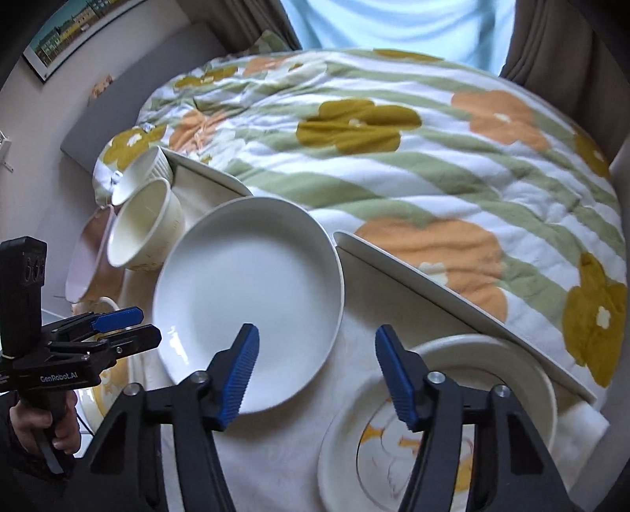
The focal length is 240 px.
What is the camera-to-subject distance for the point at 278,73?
68.0 cm

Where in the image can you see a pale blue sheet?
(393, 23)

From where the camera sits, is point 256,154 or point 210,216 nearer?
point 210,216

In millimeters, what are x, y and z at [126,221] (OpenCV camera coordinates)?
(-246, -63, 238)

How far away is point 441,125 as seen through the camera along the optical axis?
17.25 inches

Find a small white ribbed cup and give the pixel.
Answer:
(142, 177)

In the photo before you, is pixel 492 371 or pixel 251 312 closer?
pixel 492 371

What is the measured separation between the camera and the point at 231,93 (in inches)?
27.21

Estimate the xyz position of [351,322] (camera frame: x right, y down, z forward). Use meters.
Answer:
(0.027, 0.039, 0.176)

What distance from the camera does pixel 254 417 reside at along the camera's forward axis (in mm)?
167

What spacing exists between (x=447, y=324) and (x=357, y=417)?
0.090m

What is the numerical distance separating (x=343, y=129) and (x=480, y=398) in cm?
57.6

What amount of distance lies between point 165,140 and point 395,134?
0.799m

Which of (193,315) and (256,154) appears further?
(256,154)

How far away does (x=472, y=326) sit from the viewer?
144 millimetres

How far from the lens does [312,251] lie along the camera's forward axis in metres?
0.197

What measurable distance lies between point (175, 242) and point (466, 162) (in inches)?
20.34

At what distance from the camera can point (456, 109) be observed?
443 mm

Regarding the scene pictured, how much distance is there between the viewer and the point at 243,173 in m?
0.533
